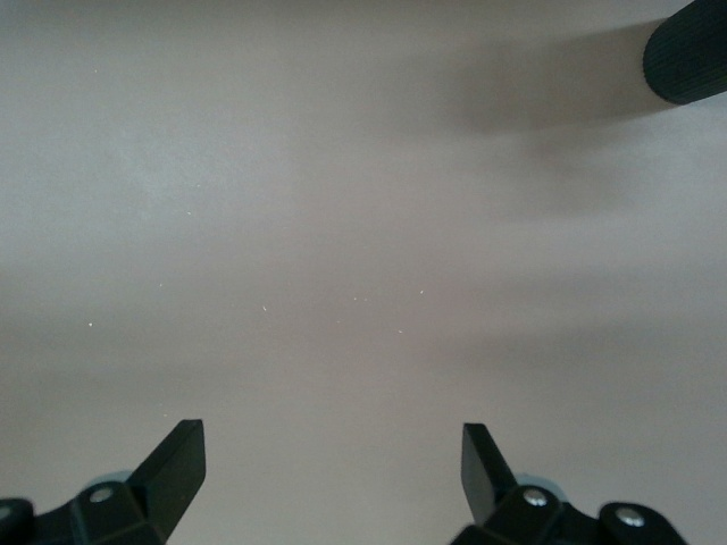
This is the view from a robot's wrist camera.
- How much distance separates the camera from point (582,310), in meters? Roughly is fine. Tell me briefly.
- In this image, the depth of point (582,310) is roughly 0.52 m.
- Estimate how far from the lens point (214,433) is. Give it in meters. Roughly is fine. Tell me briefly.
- Seen from the camera, point (214,433) lies at a depth of 0.56 m.
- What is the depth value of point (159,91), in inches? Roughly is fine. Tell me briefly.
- The camera sees point (159,91) at a depth of 20 in.
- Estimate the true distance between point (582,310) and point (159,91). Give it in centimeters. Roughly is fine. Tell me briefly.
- The vector from point (582,310) to point (159,91) has a length of 56 cm.
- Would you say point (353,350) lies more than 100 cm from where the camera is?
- No
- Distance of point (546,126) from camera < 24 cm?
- No
